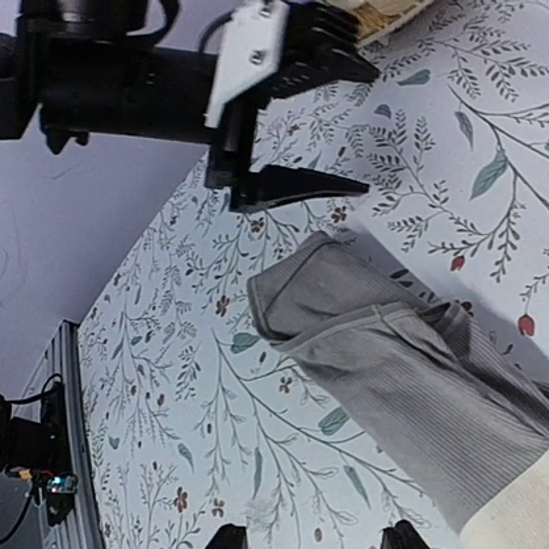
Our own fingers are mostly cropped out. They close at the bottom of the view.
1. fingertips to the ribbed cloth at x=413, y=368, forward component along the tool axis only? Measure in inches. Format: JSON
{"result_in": 4.6}
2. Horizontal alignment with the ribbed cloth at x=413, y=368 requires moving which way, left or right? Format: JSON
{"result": "right"}
